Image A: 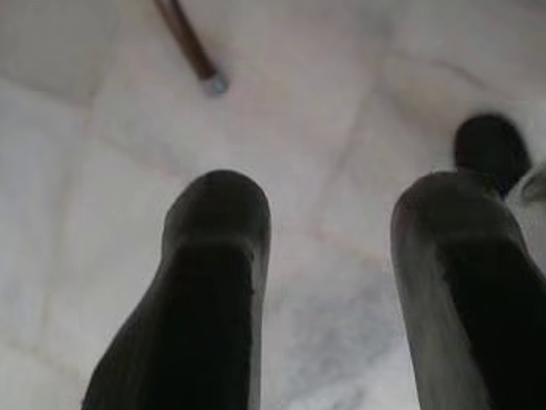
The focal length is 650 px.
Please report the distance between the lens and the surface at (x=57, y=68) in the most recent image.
about 65.4 cm
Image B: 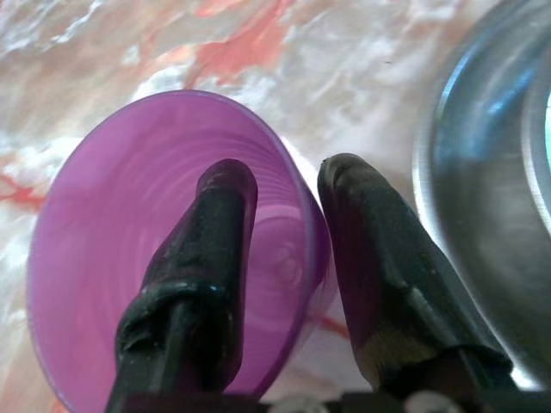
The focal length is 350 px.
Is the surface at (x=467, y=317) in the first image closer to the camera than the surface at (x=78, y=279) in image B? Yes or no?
yes
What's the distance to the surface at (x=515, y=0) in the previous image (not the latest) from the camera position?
about 57.6 cm
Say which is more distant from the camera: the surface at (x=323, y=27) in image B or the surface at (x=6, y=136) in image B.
the surface at (x=6, y=136) in image B
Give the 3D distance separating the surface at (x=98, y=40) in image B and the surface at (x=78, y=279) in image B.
about 23.3 cm
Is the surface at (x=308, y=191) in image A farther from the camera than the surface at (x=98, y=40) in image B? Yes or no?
yes
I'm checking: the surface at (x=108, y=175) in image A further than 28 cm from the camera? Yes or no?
yes
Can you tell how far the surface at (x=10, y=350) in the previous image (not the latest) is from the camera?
about 71.1 cm
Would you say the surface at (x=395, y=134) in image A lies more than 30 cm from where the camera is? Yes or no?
yes
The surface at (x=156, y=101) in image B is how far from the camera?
about 11.8 cm
